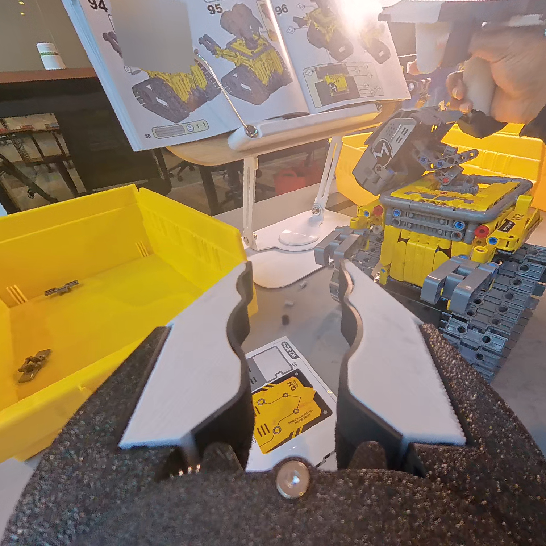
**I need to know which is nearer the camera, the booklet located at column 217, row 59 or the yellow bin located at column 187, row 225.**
booklet

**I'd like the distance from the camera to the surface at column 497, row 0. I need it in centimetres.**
26.0

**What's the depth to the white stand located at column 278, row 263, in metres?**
0.397

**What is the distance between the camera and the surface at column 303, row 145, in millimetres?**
2487

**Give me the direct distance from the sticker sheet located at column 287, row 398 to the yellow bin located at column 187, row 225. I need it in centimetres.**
21.3

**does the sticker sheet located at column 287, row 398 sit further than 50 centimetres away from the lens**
No

